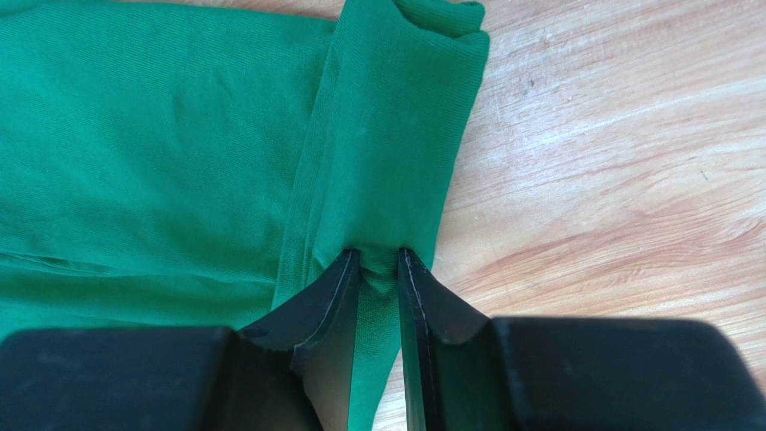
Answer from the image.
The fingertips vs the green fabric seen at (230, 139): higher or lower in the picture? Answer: Lower.
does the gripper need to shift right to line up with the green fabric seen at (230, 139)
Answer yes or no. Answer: No.
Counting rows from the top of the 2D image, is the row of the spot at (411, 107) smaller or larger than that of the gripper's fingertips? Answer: Smaller.
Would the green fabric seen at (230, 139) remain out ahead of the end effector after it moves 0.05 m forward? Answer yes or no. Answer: No.
